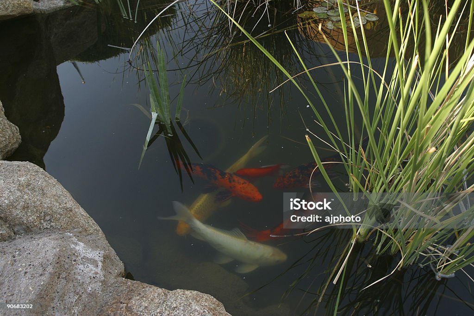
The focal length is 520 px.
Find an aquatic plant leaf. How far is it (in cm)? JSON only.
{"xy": [148, 136], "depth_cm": 174.8}
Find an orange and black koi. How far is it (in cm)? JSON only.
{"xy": [224, 182], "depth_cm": 171.2}
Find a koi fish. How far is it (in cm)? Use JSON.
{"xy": [230, 243], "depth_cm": 155.4}
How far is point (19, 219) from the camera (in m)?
1.451
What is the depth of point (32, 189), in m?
1.478
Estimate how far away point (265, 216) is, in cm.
161.9
